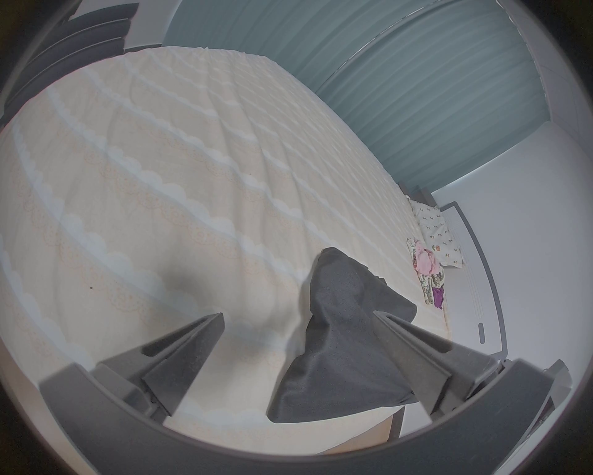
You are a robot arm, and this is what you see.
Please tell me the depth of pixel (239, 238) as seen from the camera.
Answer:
153 millimeters.
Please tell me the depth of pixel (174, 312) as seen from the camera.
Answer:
94 millimeters.
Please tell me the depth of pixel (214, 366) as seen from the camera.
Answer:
94 millimeters.
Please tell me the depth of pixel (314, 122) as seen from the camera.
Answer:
480 millimeters.
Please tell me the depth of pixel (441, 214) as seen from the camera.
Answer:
1244 millimeters.
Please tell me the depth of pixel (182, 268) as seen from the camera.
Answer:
110 millimeters.
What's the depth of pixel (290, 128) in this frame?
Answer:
332 millimeters.
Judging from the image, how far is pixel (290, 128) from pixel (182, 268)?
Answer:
366 millimeters.
